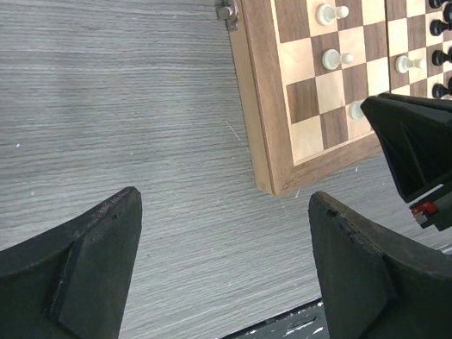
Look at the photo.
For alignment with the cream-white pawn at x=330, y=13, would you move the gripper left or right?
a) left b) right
b)
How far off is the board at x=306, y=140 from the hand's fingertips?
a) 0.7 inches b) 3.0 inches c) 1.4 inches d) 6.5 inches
d)
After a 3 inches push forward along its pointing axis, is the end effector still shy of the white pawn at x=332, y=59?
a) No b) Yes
b)
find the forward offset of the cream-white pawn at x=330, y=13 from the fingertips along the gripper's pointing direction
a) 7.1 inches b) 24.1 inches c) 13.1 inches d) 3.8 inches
a)
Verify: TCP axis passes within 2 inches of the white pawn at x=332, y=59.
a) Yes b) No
b)
